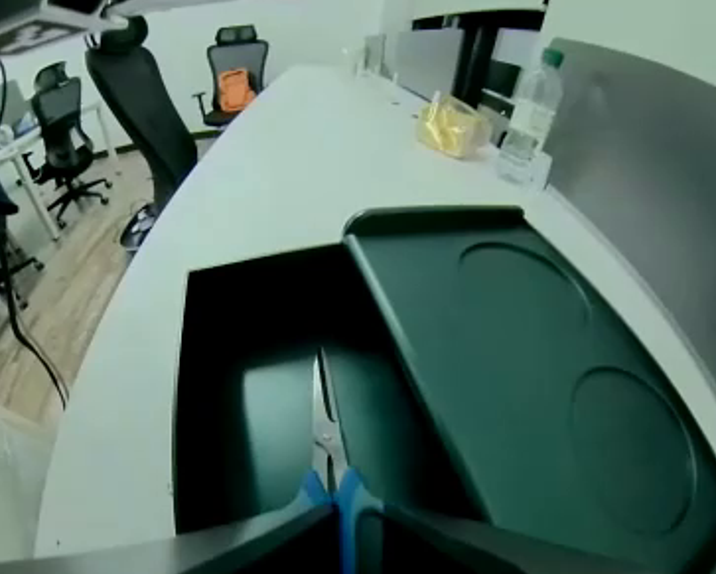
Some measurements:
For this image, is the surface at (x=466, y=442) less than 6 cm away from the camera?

No.

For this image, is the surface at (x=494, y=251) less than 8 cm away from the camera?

No.

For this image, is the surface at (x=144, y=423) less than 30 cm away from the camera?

Yes.

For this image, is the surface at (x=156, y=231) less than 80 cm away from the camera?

Yes.

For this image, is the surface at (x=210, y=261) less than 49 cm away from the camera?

Yes.

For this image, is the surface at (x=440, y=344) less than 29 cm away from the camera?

Yes.

